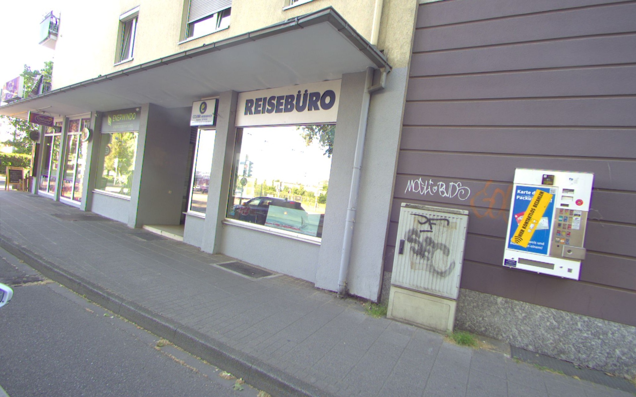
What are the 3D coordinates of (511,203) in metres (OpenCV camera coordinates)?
(2.19, -0.04, 3.73)

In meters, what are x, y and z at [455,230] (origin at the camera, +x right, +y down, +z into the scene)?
(1.54, 0.25, 3.69)

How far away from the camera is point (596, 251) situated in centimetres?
335

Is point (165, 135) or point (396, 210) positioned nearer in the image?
point (396, 210)

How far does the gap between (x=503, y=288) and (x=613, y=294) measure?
0.96 m

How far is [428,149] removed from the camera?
13.7 feet

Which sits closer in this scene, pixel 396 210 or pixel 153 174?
pixel 396 210

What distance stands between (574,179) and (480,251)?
116cm

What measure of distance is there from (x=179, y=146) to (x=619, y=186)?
9.23 metres

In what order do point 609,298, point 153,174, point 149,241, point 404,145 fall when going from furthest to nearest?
point 153,174, point 149,241, point 404,145, point 609,298

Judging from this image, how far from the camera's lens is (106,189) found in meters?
11.0

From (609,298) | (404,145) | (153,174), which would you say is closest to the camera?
(609,298)

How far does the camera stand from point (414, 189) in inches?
167

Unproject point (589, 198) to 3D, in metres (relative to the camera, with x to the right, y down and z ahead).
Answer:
(2.63, -0.08, 3.18)

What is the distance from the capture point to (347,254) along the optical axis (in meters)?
4.51

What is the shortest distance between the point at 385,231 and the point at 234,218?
3.61 m

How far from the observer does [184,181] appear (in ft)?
30.9

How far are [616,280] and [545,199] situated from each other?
1.01 m

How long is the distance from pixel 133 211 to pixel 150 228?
722 mm

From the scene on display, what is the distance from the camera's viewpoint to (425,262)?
3.81 m

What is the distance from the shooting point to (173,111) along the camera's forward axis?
8.94 metres

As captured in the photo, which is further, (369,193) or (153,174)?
(153,174)

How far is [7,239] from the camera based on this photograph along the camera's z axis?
20.0 ft
